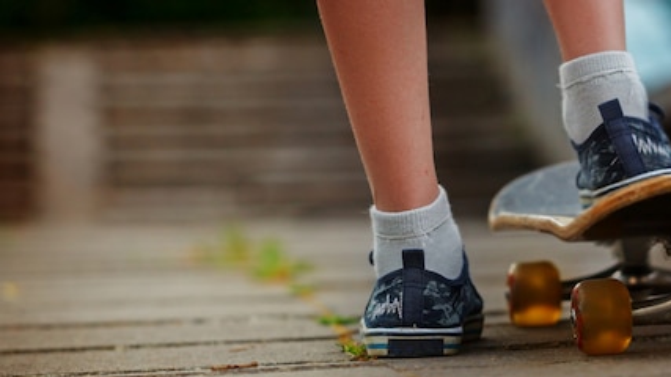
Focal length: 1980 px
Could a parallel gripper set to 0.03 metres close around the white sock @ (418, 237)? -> nope
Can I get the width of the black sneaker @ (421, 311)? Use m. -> about 0.08 metres
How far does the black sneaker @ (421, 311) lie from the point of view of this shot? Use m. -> about 1.42 metres
